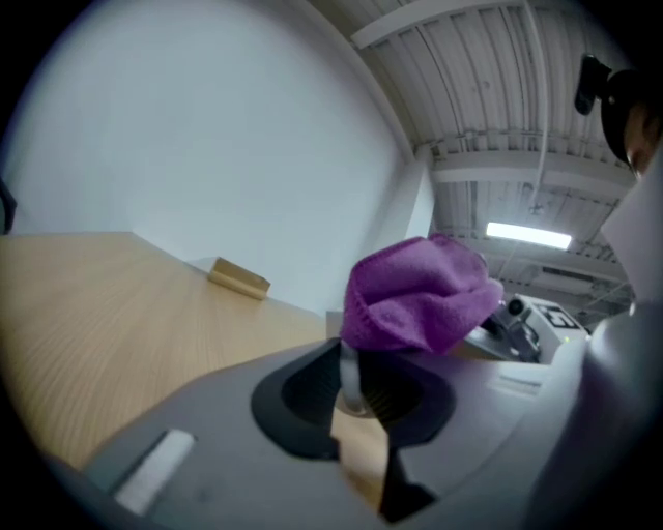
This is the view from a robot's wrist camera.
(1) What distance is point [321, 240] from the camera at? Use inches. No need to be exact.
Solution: It's about 37 inches away.
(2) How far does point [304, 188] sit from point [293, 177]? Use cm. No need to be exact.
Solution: Around 8 centimeters, point to point.
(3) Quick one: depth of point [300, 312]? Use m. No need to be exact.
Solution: Point [300, 312] sits about 0.78 meters away.
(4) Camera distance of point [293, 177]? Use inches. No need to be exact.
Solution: That's 30 inches.
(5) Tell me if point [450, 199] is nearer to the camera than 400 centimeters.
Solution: Yep
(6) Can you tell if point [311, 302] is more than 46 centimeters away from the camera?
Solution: Yep
